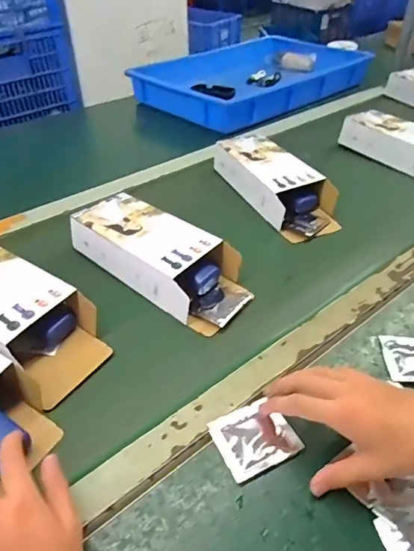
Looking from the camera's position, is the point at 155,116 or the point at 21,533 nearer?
the point at 21,533

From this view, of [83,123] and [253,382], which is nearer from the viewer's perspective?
[253,382]

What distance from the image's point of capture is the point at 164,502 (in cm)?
37.1

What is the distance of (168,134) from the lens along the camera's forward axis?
3.527ft

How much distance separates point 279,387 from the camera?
42.3 cm

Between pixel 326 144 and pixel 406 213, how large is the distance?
8.43 inches

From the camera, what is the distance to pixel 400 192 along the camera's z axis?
77.7 cm

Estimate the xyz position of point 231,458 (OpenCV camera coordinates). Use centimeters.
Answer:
(2.2, 16.5, 39.6)

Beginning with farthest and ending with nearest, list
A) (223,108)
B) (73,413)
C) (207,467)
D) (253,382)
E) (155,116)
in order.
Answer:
(155,116) > (223,108) > (73,413) > (253,382) > (207,467)

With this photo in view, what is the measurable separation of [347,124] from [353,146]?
44 mm

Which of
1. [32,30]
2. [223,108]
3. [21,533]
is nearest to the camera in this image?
[21,533]

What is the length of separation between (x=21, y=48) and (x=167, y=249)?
1.295 metres

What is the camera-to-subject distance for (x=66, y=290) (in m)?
0.497

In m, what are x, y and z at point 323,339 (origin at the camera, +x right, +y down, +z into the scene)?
(0.134, 0.073, 0.504)

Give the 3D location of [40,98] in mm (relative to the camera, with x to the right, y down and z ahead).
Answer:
(-604, -645, 1595)

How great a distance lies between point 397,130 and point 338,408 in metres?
0.636

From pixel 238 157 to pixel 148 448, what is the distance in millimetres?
494

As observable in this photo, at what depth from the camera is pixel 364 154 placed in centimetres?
83.6

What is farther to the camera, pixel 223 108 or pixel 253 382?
pixel 223 108

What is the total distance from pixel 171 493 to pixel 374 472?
0.169m

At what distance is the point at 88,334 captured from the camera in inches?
19.92

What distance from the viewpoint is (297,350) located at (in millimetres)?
492

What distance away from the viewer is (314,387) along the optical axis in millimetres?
392
